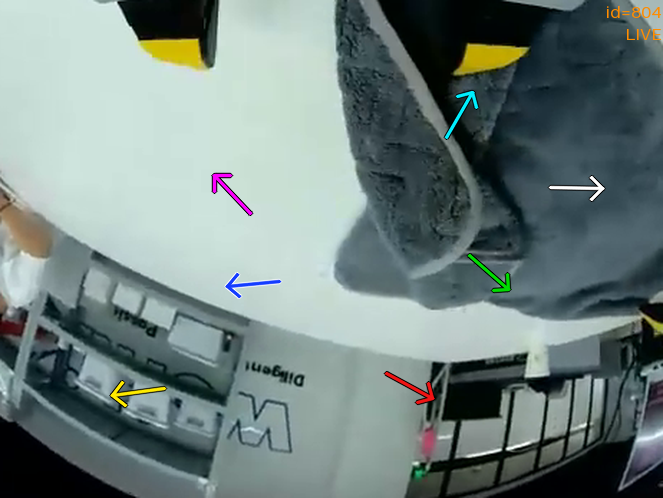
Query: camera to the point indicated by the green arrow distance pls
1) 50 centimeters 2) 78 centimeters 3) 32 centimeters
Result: 3
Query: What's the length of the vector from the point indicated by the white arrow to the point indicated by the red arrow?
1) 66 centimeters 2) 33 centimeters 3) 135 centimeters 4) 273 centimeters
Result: 4
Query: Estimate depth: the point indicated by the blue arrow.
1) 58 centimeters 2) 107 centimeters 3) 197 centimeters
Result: 1
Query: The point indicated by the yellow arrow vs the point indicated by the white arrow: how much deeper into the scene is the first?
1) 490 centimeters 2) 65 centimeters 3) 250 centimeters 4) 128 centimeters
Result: 4
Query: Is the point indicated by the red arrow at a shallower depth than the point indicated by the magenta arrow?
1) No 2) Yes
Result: 1
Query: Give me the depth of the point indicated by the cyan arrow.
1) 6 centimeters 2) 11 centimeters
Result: 2
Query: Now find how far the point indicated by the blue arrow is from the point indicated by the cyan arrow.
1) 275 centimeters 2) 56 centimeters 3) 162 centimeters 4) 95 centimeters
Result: 2
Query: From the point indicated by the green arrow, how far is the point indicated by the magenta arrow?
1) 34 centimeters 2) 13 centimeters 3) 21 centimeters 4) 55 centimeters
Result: 1
